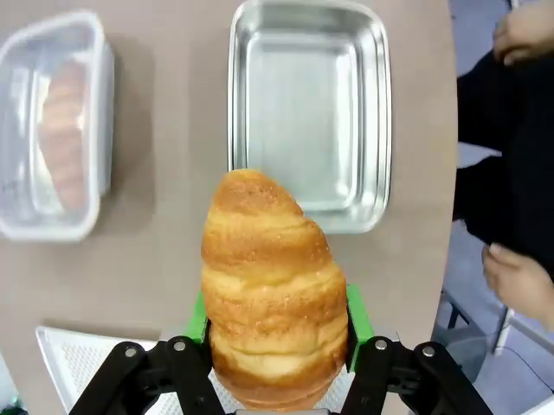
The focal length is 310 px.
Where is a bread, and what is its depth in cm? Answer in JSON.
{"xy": [273, 303], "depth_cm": 9.6}
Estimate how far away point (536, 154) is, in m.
0.320
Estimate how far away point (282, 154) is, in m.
0.285
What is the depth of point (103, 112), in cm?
21.5
